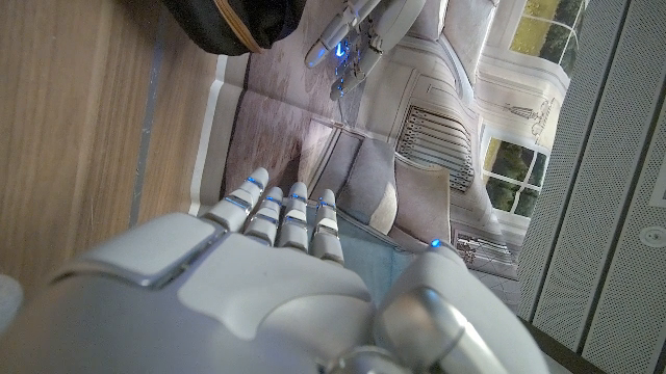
- is the dark fabric at 370,175 over 5 cm wide
- yes
- How long is the dark fabric at 370,175, as best you can tell? Give it in centimetres. Round it.
- about 18 cm
